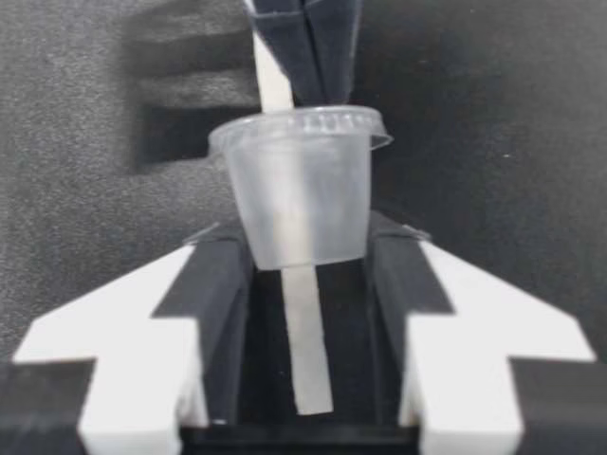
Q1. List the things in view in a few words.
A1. Translucent cup, pale strip, gripper fingers, dark pointed object, dark surface

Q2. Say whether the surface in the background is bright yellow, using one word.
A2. No

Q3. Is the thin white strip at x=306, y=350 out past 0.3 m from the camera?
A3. Nope.

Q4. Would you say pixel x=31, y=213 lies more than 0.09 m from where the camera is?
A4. Yep.

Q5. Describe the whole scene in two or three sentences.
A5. A small translucent plastic cup sits between the black and white fingers of a gripper, above a dark speckled surface. A narrow pale strip runs up the middle of the view, showing above and below the cup. A dark pointed object reaches in from the top and meets the cup's rim.

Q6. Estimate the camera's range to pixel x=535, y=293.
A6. Around 0.160 m.

